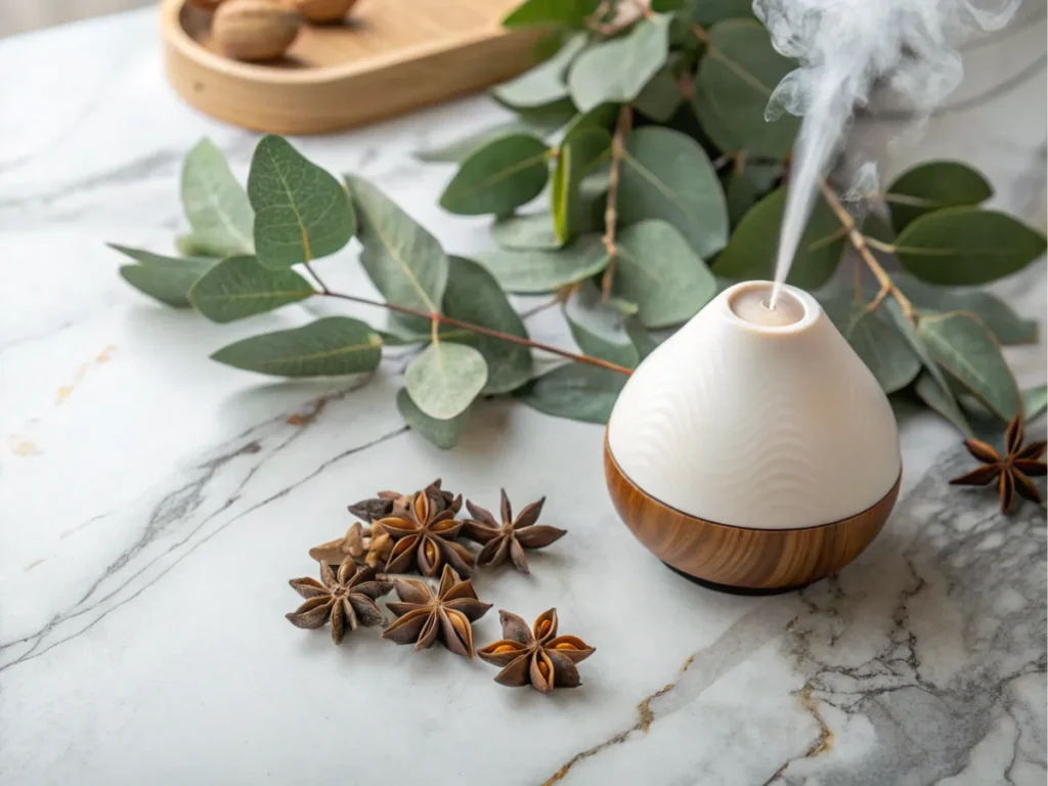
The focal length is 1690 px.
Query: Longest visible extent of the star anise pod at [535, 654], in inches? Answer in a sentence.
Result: Judging from the image, the star anise pod at [535, 654] is about 1.3 inches long.
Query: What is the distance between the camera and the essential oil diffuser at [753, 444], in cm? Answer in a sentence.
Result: The essential oil diffuser at [753, 444] sits 49.6 centimetres from the camera.
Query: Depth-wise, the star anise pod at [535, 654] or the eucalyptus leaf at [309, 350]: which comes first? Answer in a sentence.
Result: Of the star anise pod at [535, 654] and the eucalyptus leaf at [309, 350], the camera is closer to the star anise pod.
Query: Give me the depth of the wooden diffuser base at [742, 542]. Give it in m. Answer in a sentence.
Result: From the lens, the wooden diffuser base at [742, 542] is about 0.505 metres away.
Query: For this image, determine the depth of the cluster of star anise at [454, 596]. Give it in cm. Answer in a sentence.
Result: Seen from the camera, the cluster of star anise at [454, 596] lies at a depth of 53.0 centimetres.
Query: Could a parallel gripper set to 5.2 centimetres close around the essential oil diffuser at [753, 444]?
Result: No.
